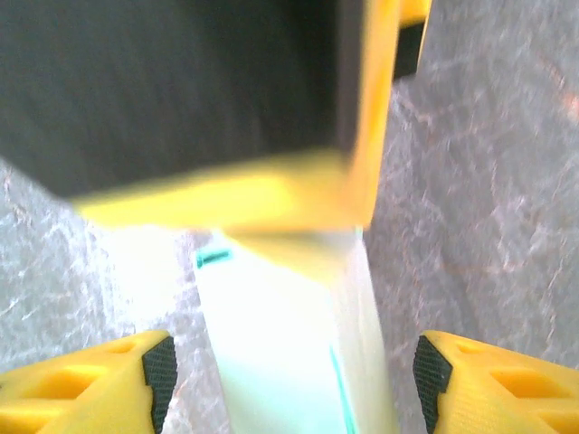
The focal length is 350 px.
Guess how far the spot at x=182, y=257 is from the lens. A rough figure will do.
I'd estimate 19 cm.
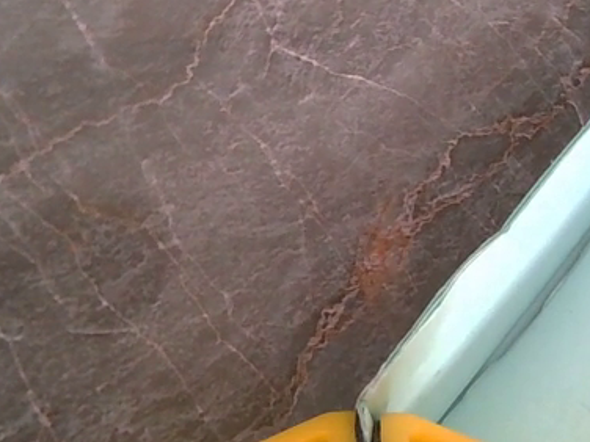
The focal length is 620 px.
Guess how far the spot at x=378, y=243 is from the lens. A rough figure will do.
I'd estimate 12 cm.
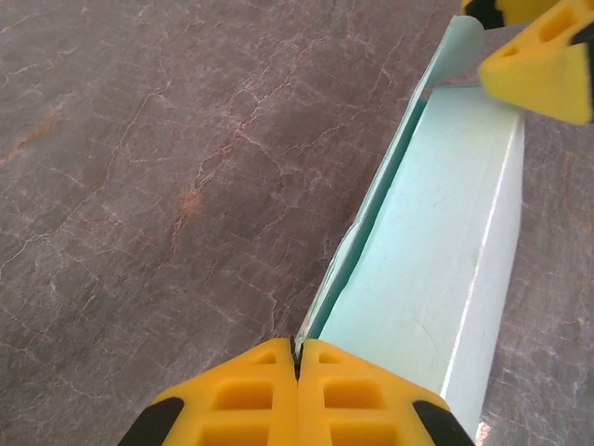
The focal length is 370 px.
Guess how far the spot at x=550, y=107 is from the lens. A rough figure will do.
I'd estimate 13 cm.
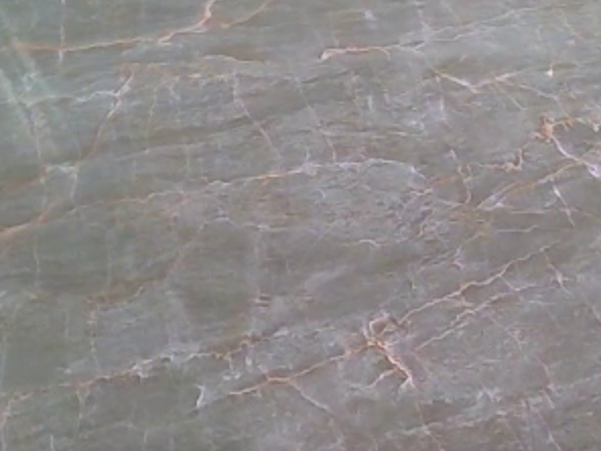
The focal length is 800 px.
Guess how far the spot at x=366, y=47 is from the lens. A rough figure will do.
I'd estimate 28 cm.
